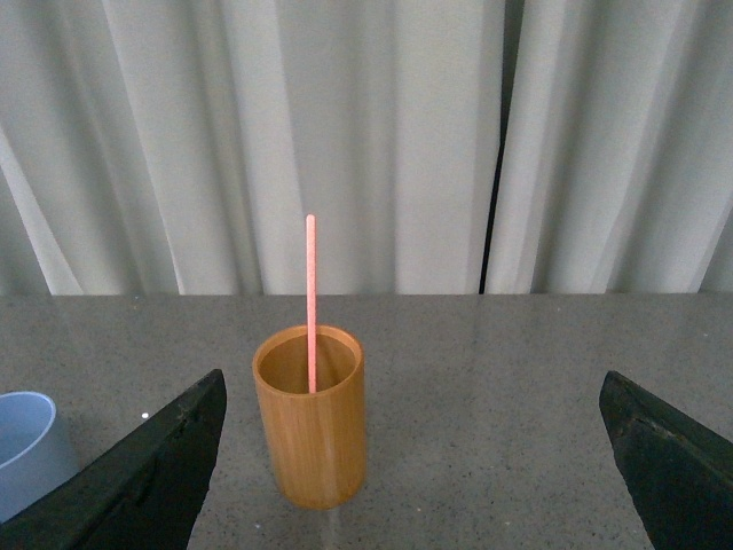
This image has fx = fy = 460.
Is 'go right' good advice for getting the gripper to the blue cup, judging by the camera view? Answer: no
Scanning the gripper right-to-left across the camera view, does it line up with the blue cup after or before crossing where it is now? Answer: after
